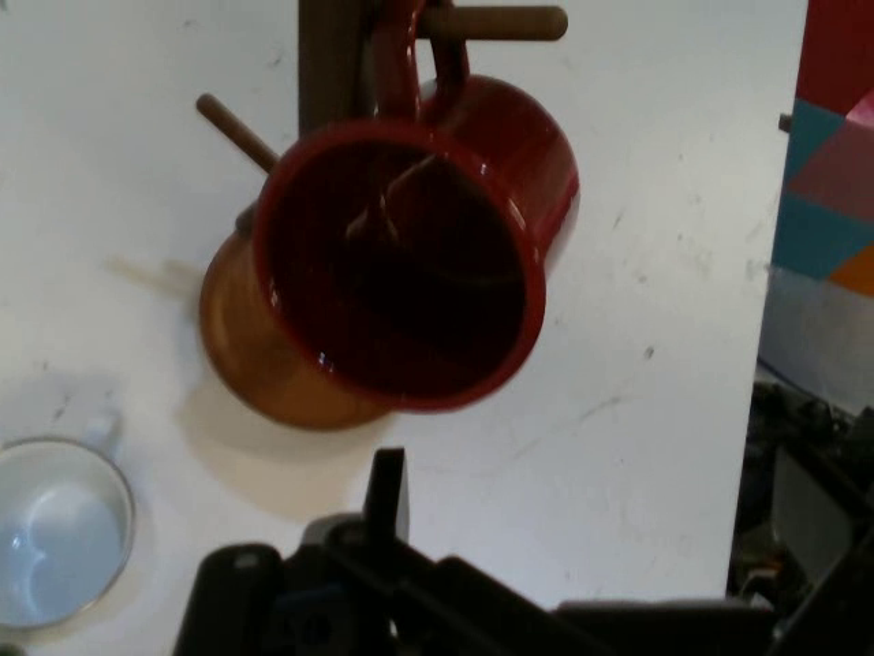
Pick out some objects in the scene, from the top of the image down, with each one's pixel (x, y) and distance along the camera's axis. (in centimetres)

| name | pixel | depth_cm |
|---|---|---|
| red mug | [403, 252] | 35.0 |
| white mug | [67, 522] | 45.7 |

